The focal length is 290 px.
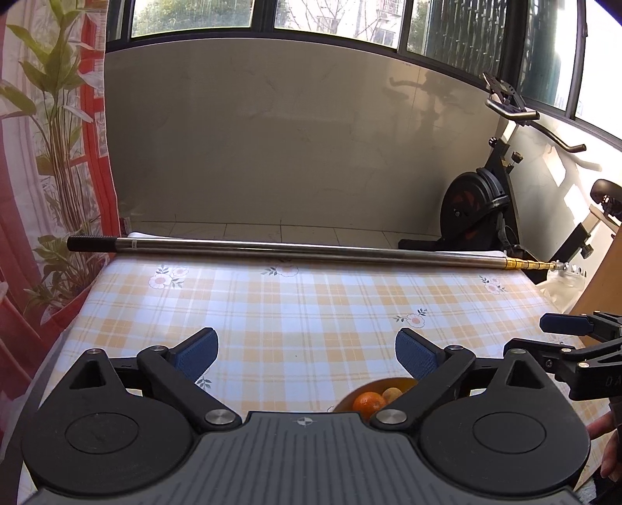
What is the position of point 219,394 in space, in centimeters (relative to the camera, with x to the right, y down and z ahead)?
(-9.6, 14.6, 29.1)

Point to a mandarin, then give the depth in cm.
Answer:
(368, 401), 27.1 cm

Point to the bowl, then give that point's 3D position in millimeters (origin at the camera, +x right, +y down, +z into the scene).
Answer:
[382,384], at (87, 139, 302)

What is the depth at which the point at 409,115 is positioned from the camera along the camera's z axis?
1283 millimetres

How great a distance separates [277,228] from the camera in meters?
1.55

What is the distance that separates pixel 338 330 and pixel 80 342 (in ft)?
1.20

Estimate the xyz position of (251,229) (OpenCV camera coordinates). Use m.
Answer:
(-0.292, -0.179, 1.527)

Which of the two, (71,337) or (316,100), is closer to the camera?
(71,337)

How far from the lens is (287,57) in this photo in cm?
107.8

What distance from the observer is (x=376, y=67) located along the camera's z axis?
1127 millimetres

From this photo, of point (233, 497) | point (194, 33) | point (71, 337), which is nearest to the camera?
point (233, 497)

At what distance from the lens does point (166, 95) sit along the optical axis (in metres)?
1.10

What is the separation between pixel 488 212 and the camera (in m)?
1.10

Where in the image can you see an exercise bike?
(478, 206)

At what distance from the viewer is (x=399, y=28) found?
1.11m

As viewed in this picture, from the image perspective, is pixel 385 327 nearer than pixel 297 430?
No

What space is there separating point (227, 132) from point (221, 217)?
46.6 centimetres

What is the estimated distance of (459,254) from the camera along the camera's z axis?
1.861 ft

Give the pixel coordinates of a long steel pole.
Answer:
[296,249]

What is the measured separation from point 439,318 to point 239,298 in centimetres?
31.9

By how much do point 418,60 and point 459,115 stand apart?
0.38m
